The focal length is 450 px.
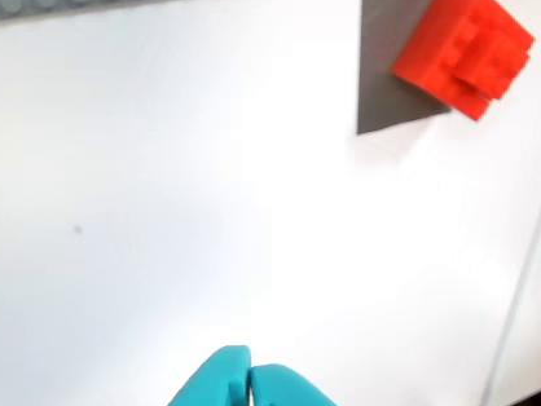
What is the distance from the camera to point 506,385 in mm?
295

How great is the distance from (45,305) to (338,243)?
0.366ft

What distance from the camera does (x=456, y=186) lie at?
19.2 centimetres

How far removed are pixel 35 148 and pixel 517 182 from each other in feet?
0.629

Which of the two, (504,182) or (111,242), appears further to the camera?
(504,182)

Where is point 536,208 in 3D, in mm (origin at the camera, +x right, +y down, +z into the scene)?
(128, 3, 217)

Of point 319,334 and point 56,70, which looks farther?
point 319,334

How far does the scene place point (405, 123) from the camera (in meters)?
0.168

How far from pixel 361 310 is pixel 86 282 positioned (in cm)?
12.3

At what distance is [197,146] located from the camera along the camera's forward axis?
14.5 centimetres

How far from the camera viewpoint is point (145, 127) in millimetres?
137

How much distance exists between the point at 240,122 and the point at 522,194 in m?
0.142

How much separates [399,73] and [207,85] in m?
0.063

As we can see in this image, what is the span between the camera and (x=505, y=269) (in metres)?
0.233

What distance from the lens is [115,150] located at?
0.450ft

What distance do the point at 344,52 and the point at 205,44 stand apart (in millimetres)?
45

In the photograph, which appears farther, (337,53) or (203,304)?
(203,304)

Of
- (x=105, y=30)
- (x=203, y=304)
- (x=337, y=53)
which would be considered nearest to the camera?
(x=105, y=30)

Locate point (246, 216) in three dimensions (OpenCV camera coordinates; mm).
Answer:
(-9, 5, 164)

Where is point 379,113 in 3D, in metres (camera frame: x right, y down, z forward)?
(0.039, -0.032, 0.162)

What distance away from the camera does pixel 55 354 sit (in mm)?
165

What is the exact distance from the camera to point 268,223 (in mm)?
169

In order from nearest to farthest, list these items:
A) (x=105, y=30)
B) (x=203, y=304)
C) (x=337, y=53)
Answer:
(x=105, y=30) → (x=337, y=53) → (x=203, y=304)
